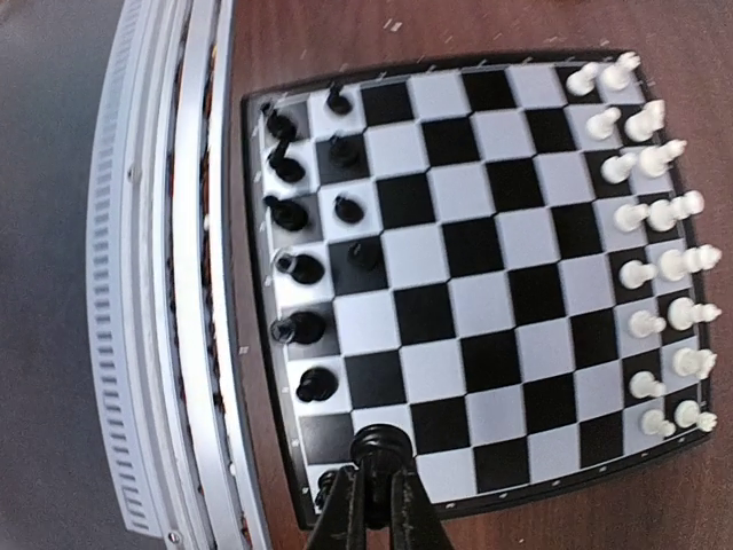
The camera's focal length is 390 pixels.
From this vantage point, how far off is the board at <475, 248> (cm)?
Approximately 20.6cm.
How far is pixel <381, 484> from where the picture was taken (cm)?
That's 8.4cm.
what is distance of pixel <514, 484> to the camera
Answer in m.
It's 0.193m away.
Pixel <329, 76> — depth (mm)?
It's roughly 225mm from the lens.
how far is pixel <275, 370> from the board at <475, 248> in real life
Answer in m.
Looks like 0.131m.
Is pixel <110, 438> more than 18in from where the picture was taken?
no
